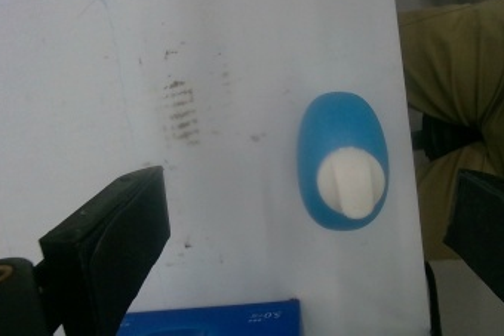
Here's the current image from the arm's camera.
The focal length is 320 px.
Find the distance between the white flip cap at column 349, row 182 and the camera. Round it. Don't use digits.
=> Fifteen centimetres
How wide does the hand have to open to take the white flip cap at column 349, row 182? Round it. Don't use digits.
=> Three centimetres
